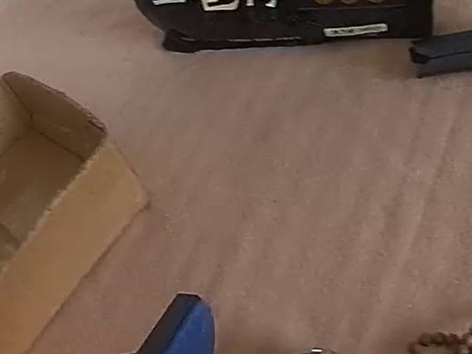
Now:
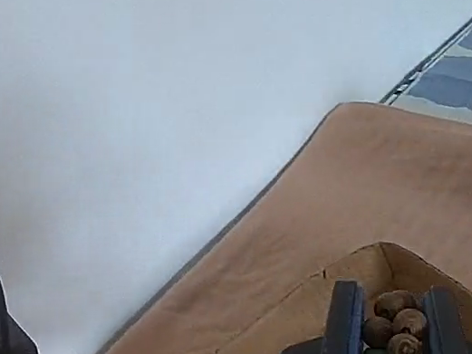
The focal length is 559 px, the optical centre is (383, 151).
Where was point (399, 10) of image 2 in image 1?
out of view
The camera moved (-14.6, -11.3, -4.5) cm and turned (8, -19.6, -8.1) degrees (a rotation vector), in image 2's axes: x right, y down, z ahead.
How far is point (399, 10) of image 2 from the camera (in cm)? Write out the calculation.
In image 1: out of view, so can't triangulate
Estimated depth ≈ 81.4 cm
